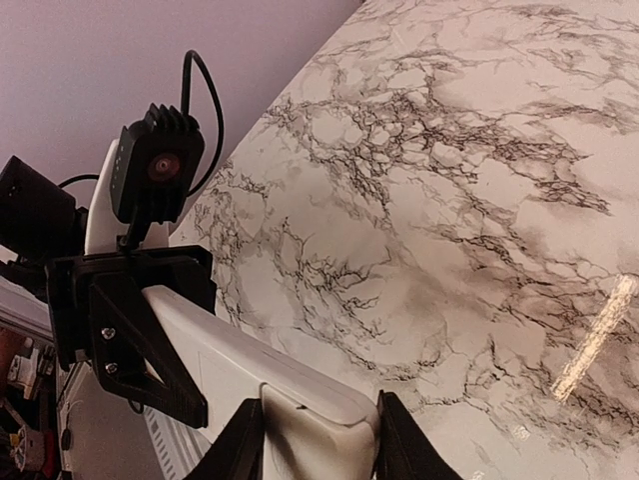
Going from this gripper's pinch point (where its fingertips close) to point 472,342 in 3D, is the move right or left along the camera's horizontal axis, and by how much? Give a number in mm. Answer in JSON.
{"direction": "right", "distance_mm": 114}

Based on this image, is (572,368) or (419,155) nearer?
(572,368)

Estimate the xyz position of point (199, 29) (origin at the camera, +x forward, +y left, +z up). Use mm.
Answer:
(522, 204, 375)

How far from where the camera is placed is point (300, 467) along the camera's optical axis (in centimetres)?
8.3

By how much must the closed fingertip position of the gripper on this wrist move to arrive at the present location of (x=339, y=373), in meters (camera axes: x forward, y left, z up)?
(0.184, -0.022, -0.065)

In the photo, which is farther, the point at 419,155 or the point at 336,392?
the point at 419,155

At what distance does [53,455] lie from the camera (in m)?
1.435

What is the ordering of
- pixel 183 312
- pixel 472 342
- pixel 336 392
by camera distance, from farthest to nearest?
pixel 472 342 > pixel 183 312 > pixel 336 392

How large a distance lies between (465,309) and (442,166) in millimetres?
140

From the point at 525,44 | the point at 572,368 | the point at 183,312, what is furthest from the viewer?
the point at 525,44

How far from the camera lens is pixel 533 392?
0.589 ft

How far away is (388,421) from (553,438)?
178 mm

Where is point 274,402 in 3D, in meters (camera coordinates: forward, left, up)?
(0.088, 0.011, -0.046)

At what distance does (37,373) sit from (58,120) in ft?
3.276

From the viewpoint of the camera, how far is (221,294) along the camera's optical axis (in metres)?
0.429

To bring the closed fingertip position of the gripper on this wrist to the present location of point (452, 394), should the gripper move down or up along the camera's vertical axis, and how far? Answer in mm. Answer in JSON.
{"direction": "down", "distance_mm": 60}

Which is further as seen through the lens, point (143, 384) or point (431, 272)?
point (431, 272)

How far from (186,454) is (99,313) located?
305mm

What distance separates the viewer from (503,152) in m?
0.271

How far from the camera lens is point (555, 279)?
0.202 meters

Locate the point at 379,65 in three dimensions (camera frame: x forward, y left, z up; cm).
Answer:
(44.4, -9.7, 24.5)

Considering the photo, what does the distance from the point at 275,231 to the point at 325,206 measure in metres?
0.075

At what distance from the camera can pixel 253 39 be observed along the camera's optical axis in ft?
1.911

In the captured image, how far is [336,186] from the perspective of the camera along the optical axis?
38.5 cm

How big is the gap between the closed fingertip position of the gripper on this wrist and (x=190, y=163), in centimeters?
11.5

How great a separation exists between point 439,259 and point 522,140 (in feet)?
0.445

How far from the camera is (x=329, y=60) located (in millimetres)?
540
